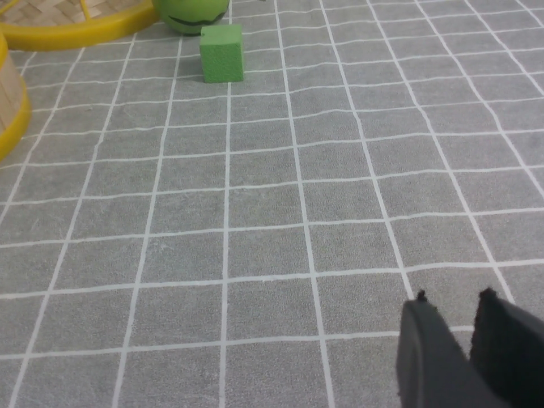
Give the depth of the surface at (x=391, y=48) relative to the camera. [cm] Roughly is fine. Approximately 47 cm.
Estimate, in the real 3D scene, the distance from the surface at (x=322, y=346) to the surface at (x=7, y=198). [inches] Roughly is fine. 9 in or so.
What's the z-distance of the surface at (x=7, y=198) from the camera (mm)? It's 341 mm away.
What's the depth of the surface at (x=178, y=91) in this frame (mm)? It's about 436 mm away.
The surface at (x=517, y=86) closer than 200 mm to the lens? no
